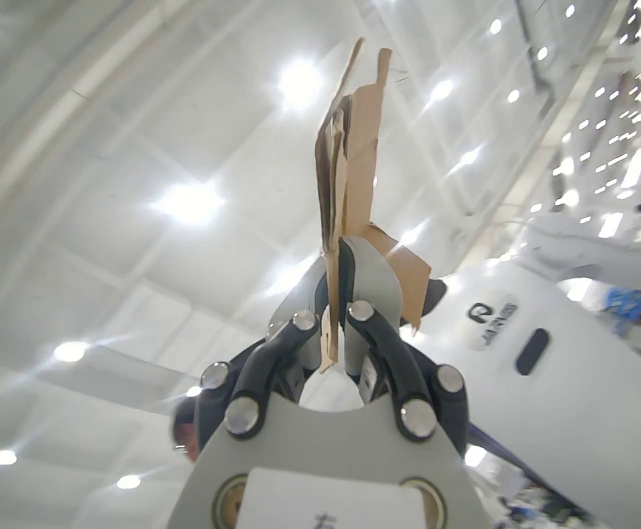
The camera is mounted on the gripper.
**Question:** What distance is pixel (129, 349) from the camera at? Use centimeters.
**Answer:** 308.5

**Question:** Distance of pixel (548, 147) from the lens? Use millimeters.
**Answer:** 4290

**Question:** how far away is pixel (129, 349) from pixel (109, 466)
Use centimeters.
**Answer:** 181.6

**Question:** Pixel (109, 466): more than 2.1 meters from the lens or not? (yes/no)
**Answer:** yes

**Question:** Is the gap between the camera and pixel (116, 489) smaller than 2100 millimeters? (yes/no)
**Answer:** no

